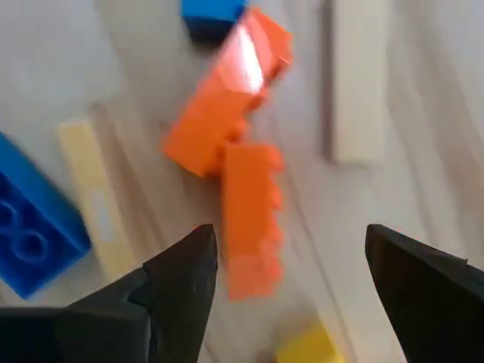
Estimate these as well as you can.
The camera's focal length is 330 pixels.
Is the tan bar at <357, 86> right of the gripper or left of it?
right
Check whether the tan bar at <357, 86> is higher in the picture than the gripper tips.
yes
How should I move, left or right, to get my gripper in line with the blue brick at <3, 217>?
left
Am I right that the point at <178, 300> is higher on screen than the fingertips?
no
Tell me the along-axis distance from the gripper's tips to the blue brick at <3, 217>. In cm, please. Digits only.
2.4
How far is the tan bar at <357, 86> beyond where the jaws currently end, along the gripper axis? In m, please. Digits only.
0.059
